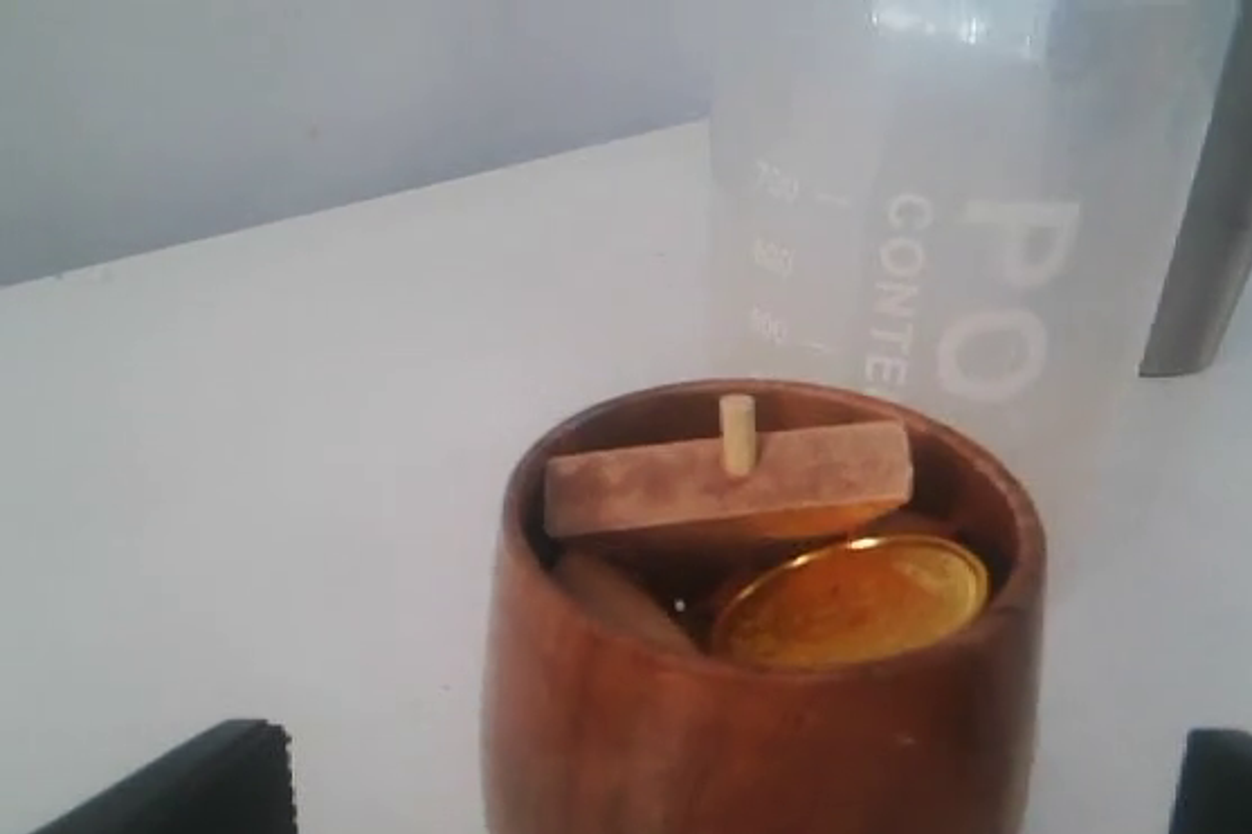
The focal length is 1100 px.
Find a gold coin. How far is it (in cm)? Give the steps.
Location: (871, 596)
Opposite edges: (715, 624), (987, 579)
Apparent size = √((987 − 715)² + (624 − 579)²) = 276 px
Physical size ≈ 3.6 cm
Distance = focal length × physical size / apparent size = 1100 × 3.6 / 276 = 14.3 cm
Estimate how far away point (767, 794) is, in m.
0.116
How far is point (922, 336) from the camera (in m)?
0.200
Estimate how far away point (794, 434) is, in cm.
15.0
